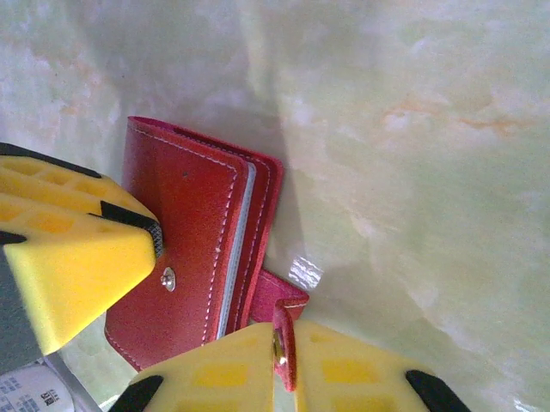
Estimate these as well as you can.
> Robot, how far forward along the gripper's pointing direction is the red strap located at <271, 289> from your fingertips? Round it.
1 inch
